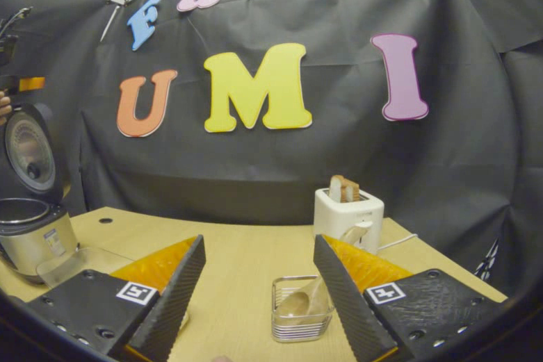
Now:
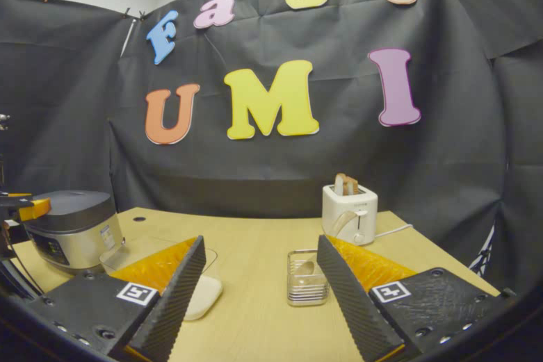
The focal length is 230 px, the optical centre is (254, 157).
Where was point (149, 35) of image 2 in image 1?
[130, 20]
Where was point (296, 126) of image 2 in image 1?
[285, 118]
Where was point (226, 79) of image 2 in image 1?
[206, 64]
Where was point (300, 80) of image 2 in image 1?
[291, 65]
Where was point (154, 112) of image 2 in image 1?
[126, 102]
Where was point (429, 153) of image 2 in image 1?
[436, 153]
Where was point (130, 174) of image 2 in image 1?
[101, 170]
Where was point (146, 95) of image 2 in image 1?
[120, 83]
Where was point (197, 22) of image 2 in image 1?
[180, 5]
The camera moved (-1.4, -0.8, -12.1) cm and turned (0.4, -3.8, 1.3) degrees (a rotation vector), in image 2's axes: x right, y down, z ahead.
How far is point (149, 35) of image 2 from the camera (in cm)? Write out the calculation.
Same point in image 1: (130, 20)
Lens distortion: too large to triangulate
Estimated depth ~ 110.5 cm
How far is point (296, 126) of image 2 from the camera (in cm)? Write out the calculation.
Same point in image 1: (285, 118)
Lens distortion: too large to triangulate
Estimated depth ~ 77.4 cm
